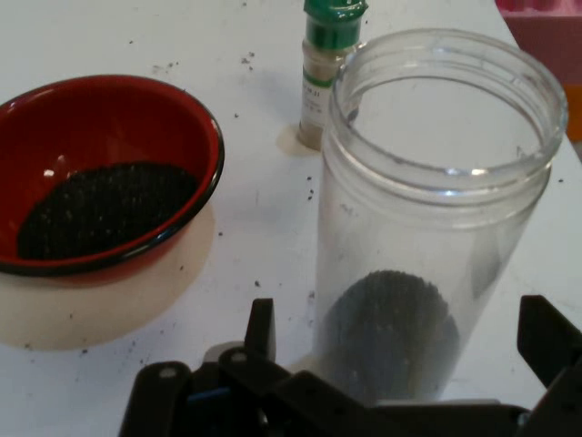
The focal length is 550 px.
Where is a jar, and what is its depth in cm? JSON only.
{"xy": [428, 228], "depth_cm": 13.9}
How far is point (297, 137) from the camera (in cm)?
40.5
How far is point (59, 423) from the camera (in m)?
0.272
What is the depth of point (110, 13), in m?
0.520
